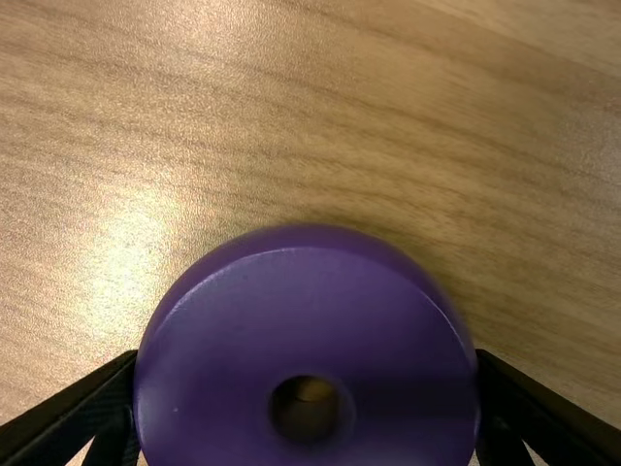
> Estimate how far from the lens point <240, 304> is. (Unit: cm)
The camera is 7.5 cm from point <240, 304>.
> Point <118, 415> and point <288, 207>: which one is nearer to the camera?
That would be point <118, 415>.
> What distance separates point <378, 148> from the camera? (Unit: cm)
Roughly 8.9 cm.
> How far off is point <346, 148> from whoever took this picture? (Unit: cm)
8.9 cm, roughly.
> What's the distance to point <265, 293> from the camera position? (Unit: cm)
7.4 cm or so.
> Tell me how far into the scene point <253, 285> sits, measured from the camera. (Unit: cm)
Roughly 7.4 cm.
